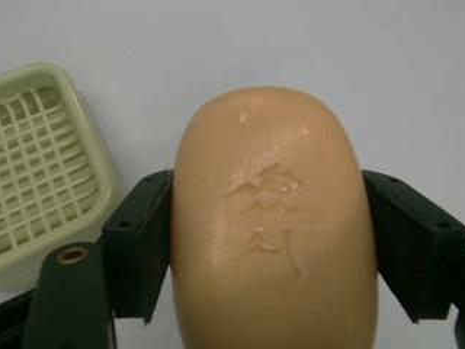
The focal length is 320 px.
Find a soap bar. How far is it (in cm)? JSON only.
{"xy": [273, 247], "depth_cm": 7.4}
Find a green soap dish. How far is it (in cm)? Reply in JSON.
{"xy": [25, 186], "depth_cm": 18.0}
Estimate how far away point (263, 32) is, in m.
0.258
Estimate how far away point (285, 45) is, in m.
0.251
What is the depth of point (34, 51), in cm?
24.6
